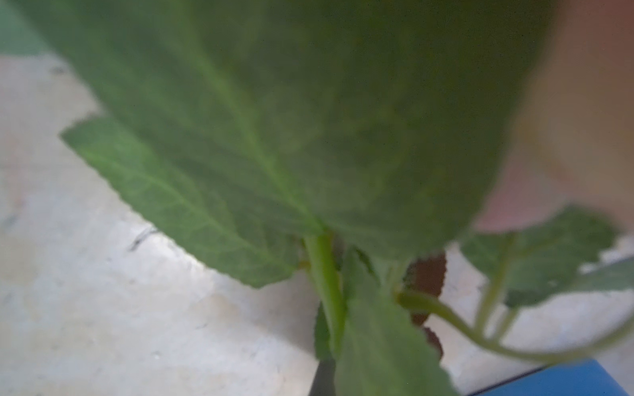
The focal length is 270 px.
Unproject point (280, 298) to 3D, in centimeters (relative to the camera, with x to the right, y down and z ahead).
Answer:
(-1.0, 2.7, 7.9)

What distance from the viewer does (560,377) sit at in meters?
0.116

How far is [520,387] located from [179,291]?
14.7cm

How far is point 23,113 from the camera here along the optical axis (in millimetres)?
55

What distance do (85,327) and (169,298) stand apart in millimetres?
22

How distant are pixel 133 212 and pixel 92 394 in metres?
0.059

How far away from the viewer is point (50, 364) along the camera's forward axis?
78mm

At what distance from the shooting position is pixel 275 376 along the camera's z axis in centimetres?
9.1

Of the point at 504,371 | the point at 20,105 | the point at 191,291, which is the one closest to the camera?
the point at 20,105

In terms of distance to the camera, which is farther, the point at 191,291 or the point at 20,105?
the point at 191,291

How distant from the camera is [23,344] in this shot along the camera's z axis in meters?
0.074

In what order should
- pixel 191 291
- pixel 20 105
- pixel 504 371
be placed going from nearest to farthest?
1. pixel 20 105
2. pixel 191 291
3. pixel 504 371

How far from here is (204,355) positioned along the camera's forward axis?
3.29 inches

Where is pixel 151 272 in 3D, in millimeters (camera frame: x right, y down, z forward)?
(-42, 18, 71)

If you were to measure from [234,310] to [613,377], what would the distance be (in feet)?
0.597

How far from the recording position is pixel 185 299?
75mm

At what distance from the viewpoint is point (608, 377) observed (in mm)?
119

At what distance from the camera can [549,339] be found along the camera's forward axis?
4.05 inches

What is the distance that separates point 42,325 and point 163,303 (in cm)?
2.9

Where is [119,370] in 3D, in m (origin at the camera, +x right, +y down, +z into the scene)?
(-0.057, 0.046, 0.082)

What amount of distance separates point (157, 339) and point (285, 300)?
1.47 inches

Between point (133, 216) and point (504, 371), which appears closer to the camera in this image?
point (133, 216)
